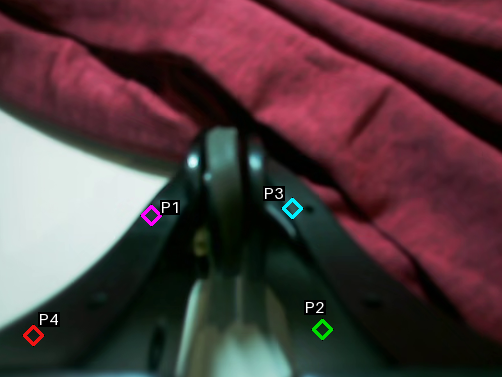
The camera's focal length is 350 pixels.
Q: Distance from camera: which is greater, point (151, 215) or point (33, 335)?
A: point (151, 215)
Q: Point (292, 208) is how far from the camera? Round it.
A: It's roughly 8 centimetres from the lens.
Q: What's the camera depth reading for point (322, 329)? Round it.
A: Approximately 7 centimetres.
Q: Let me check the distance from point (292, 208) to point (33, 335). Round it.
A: 6 centimetres
